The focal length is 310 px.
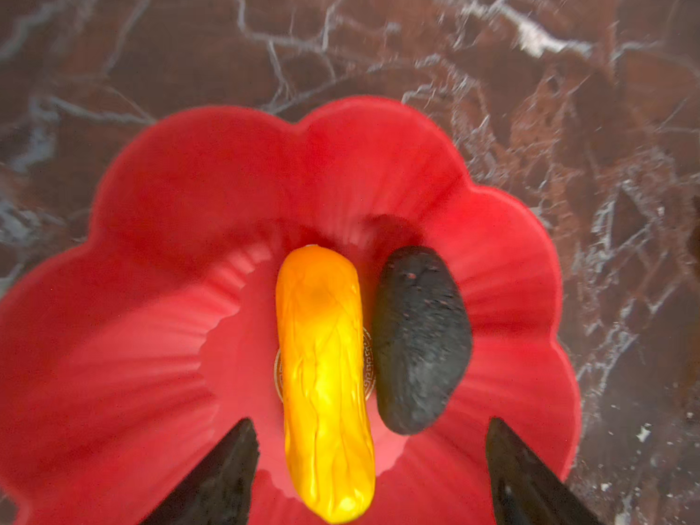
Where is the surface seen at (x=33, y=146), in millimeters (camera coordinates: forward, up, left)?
(163, 53, 153)

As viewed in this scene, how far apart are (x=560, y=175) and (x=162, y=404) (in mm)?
280

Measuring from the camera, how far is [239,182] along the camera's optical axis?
148 millimetres

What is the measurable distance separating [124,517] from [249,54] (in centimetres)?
21.7

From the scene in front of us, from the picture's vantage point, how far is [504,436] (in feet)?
0.264

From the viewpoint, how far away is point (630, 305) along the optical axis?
9.13 inches

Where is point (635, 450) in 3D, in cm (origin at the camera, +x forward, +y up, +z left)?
(23.1, -13.6, -22.1)

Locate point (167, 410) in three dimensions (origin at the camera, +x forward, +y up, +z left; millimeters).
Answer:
(159, -66, 87)

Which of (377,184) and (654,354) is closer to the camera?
(377,184)

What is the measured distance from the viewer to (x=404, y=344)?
14.8cm

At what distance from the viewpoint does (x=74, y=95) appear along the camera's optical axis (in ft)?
0.546

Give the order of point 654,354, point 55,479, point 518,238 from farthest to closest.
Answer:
point 654,354, point 518,238, point 55,479

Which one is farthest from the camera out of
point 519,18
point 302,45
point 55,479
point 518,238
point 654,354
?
point 654,354

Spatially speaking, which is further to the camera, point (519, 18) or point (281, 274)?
point (519, 18)

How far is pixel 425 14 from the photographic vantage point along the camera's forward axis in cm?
20.2

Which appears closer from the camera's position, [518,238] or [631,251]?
[518,238]

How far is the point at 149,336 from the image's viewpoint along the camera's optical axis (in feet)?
0.496

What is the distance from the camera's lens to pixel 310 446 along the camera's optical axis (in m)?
0.146

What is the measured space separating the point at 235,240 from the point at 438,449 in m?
0.161

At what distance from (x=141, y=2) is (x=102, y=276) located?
0.140 meters

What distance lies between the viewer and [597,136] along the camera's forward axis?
0.227 metres

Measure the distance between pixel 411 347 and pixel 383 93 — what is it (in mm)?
145

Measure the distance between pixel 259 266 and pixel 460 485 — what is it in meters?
0.161
